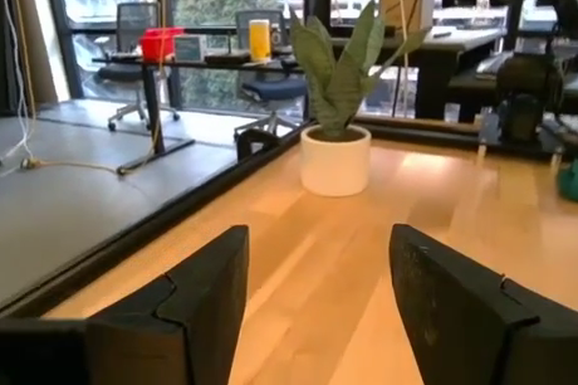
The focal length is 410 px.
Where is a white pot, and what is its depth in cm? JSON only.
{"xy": [334, 151], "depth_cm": 52.5}
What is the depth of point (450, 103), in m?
1.019
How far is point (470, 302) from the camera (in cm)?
6.8
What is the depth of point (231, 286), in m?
0.084
